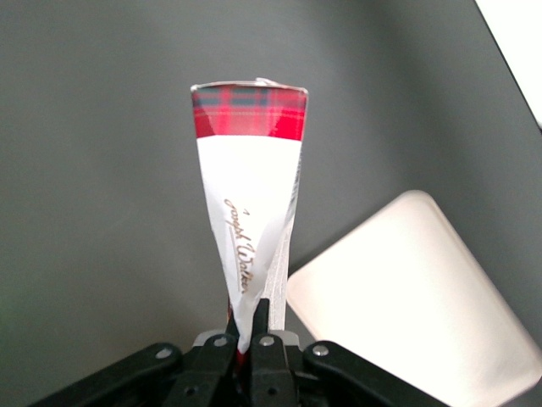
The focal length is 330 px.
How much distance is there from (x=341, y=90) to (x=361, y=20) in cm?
9.5

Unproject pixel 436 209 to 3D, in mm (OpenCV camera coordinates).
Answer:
(242, 3, 486)

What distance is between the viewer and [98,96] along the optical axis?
475 millimetres

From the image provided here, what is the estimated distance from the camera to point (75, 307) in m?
0.531

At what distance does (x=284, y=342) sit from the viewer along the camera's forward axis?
0.133 meters

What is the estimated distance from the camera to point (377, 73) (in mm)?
461

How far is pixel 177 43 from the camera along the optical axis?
18.15 inches

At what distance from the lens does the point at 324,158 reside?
1.577 feet

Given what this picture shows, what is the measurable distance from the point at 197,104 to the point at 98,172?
0.434 metres

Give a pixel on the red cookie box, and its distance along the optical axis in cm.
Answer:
(250,197), 12.3 cm

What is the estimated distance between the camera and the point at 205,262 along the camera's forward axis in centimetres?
51.1

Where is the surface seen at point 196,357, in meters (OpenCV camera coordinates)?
(-0.025, 0.050, 0.109)

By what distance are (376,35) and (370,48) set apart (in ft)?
0.063

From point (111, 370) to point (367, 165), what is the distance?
17.25 inches

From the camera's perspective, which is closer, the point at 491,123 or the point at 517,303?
the point at 491,123

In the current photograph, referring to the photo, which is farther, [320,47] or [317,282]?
[317,282]

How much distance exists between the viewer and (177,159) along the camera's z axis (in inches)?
19.15

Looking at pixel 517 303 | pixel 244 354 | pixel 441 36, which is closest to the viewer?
pixel 244 354
